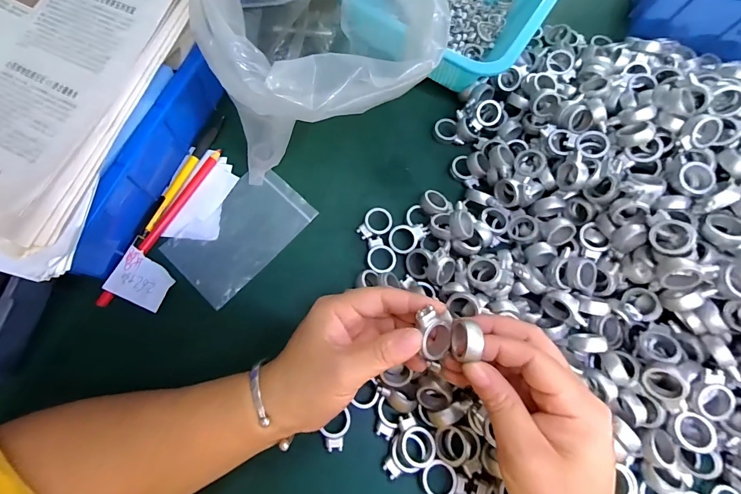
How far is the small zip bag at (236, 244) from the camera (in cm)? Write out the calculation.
Edge pixels: (187, 281), (288, 184)
Real size across the view ≈ 13.0 cm
Size in the image = sqrt((288 - 187)^2 + (281 - 184)^2) = 140 px
Focal length ≈ 380 px
Distance = focal length * real size / size in the image = 380 * 13.0 / 140 = 35.3 cm
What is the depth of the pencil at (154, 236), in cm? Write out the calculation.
Edge pixels: (216, 149), (96, 304)
Real size across the view ≈ 18.1 cm
Size in the image = sqrt((216 - 96)^2 + (304 - 149)^2) = 196 px
Distance = focal length * real size / size in the image = 380 * 18.1 / 196 = 35.1 cm
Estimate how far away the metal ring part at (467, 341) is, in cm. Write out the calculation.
Edge pixels: (466, 319), (466, 363)
Real size across the view ≈ 2.8 cm
Size in the image = 363 - 319 = 44 px
Distance = focal length * real size / size in the image = 380 * 2.8 / 44 = 24.2 cm
